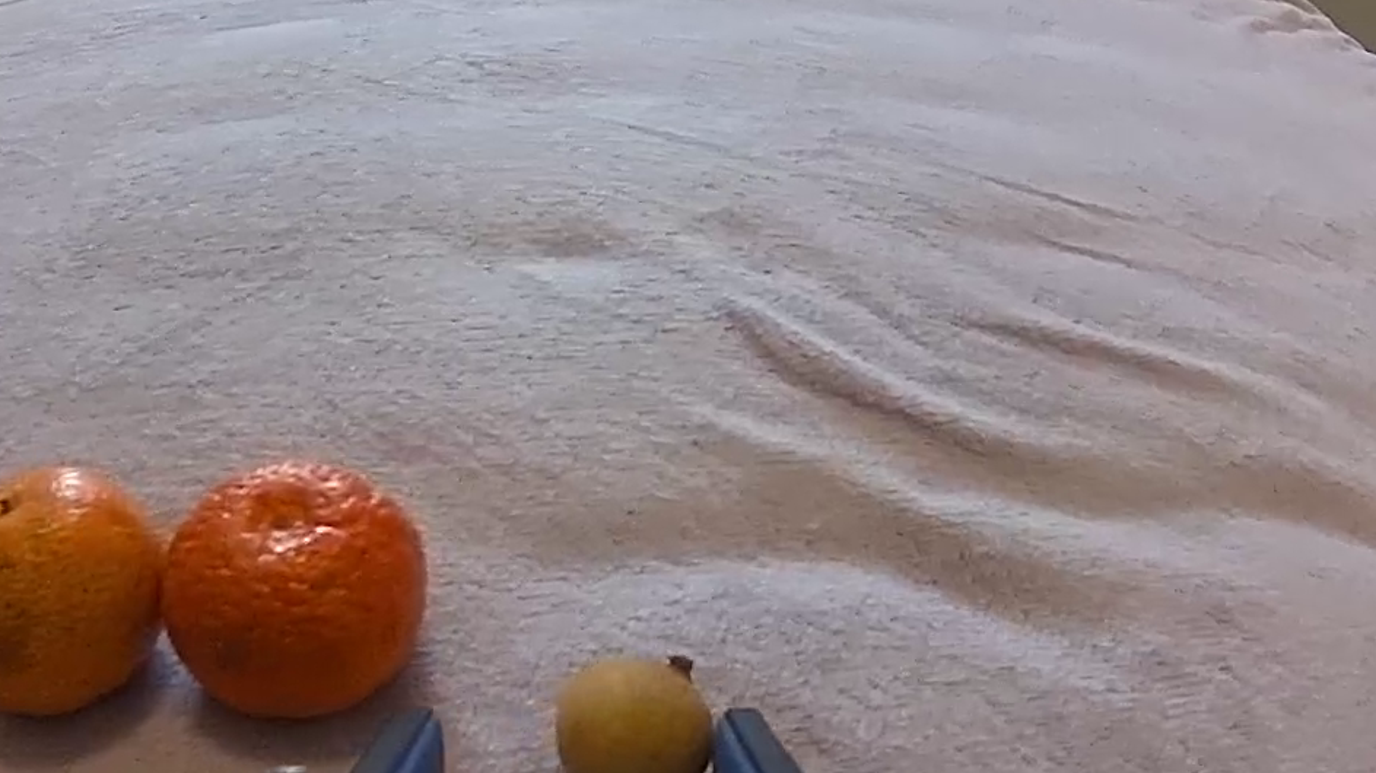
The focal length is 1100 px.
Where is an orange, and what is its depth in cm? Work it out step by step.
Position in the image: (292, 575)
Edge pixels: (166, 578), (423, 603)
Apparent size = √((423 - 166)² + (603 - 578)²) = 258 px
Real size ≈ 4.5 cm
Depth = focal length × real size / apparent size = 1100 × 4.5 / 258 = 19.2 cm
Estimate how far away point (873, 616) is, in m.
0.206
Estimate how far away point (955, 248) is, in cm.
31.5
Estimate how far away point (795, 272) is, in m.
0.298
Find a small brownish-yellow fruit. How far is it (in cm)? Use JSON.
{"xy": [634, 719], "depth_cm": 15.5}
